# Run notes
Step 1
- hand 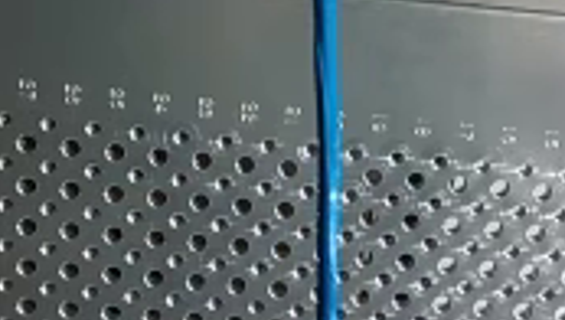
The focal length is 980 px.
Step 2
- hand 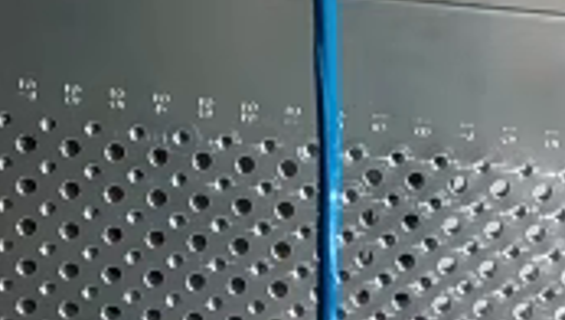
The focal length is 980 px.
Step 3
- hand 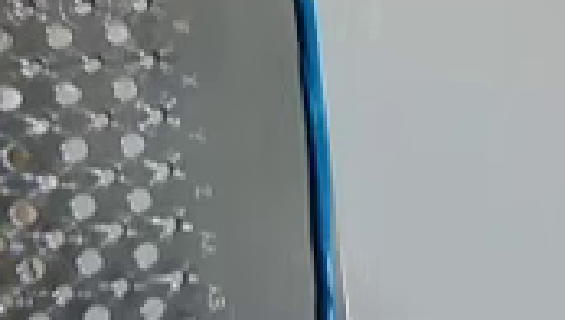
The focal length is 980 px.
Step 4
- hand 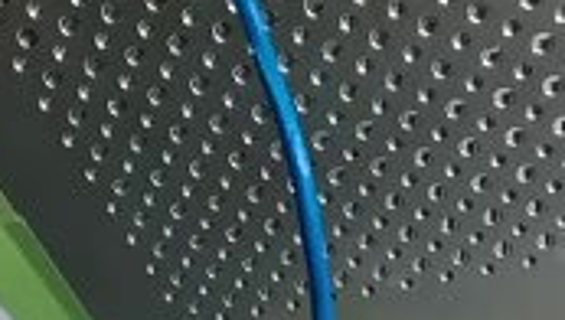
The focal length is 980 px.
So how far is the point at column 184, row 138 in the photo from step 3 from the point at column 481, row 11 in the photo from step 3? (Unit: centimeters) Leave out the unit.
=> 12.9
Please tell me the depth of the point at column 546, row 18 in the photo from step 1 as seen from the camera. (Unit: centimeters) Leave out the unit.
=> 43.5
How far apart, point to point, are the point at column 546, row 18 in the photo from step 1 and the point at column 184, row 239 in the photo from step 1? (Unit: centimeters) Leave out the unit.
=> 19.4
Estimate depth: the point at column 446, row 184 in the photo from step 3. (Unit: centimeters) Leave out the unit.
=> 39.2
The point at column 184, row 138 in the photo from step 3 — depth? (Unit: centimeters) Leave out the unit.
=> 36.4
